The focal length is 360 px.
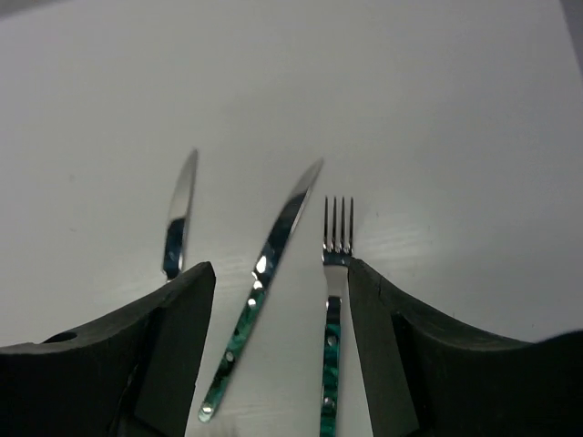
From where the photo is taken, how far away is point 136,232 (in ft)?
1.107

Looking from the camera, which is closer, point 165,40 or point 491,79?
point 491,79

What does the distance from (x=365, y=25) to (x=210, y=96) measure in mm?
160

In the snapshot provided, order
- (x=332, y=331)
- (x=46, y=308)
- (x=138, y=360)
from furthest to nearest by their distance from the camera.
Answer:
(x=46, y=308) > (x=332, y=331) > (x=138, y=360)

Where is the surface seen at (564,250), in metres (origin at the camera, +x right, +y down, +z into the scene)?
(0.210, 0.023, 0.276)

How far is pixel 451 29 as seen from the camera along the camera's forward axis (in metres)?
0.319

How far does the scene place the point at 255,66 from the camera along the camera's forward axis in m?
0.344

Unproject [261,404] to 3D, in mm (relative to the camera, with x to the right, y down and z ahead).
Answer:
(-26, 151, 294)

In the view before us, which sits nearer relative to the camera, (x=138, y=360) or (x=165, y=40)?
(x=138, y=360)

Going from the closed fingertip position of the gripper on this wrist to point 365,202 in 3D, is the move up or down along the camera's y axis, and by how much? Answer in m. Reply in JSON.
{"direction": "up", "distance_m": 0.035}

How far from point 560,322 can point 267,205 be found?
0.248m

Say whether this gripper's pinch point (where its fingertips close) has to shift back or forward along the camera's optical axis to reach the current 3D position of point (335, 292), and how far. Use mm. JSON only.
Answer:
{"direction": "forward", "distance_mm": 149}

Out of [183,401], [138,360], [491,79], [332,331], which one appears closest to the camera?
[138,360]

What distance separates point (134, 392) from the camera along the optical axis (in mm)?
74

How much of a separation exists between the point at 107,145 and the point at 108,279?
13.3cm

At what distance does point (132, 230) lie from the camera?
33.8 cm

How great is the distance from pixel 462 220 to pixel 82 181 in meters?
0.356

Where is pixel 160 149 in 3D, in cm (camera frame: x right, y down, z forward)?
(-12.8, -6.9, 34.7)

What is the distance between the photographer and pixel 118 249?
1.107 feet

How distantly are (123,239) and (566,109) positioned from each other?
0.403 metres

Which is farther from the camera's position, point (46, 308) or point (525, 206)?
point (46, 308)

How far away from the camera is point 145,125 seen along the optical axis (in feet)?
1.162

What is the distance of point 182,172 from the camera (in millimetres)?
339

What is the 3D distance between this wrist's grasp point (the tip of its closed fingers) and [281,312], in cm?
16.5

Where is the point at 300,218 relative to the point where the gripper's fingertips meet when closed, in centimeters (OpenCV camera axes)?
(1.1, -2.1, 16.5)

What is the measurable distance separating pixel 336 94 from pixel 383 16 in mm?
87

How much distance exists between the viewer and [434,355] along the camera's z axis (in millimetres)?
58
